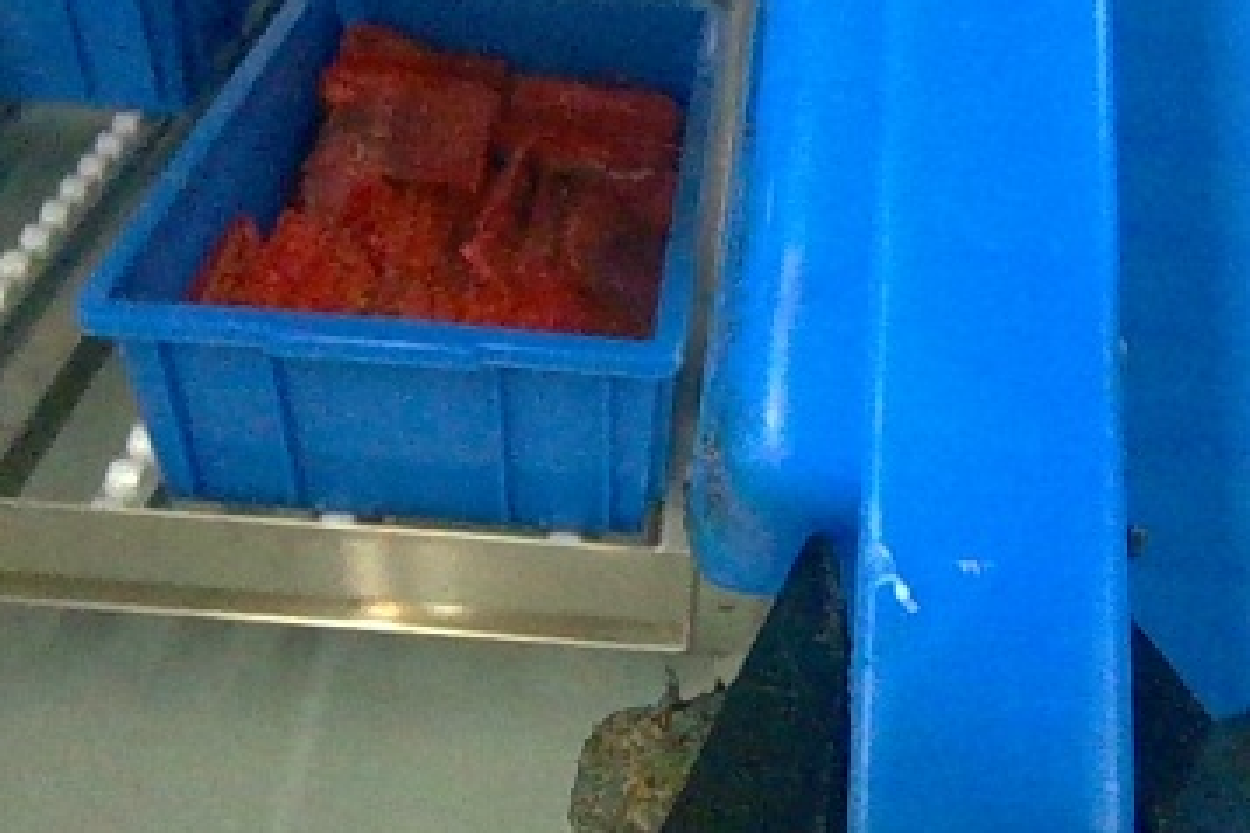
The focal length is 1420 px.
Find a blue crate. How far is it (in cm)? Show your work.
Position in the image: (274, 407)
Endpoints: (142, 210), (693, 263)
Apparent size = √((693 - 142)² + (263 - 210)²) = 554 px
Real size ≈ 34.7 cm
Distance = focal length × real size / apparent size = 1420 × 34.7 / 554 = 88.9 cm
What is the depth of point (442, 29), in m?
1.137
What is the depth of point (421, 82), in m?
1.100
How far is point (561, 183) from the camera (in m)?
1.073
